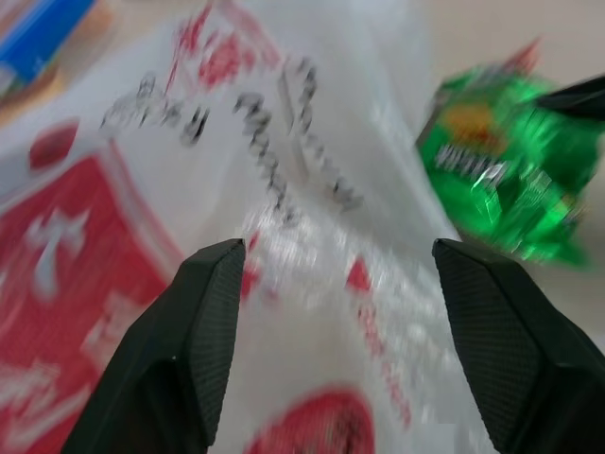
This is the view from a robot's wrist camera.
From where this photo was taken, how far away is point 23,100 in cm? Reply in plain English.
The image puts point 23,100 at a depth of 23.0cm.

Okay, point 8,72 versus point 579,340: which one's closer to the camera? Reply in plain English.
Depth-wise, of point 8,72 and point 579,340, the nearer is point 579,340.

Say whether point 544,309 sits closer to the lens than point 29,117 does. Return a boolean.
True

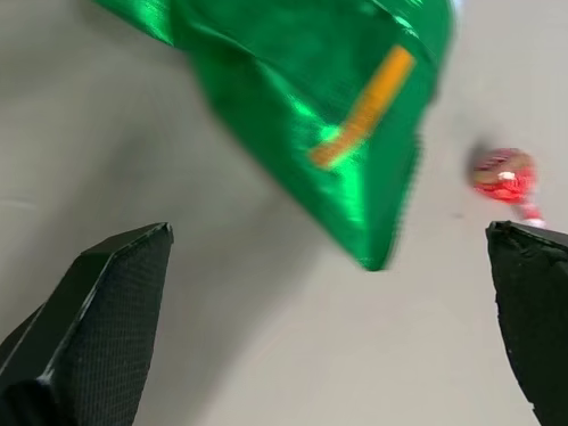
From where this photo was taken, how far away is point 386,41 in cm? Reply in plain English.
The image puts point 386,41 at a depth of 13.5cm.

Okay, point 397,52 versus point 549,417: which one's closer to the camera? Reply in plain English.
Depth-wise, of point 397,52 and point 549,417, the nearer is point 549,417.

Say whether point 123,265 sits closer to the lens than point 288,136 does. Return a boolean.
True

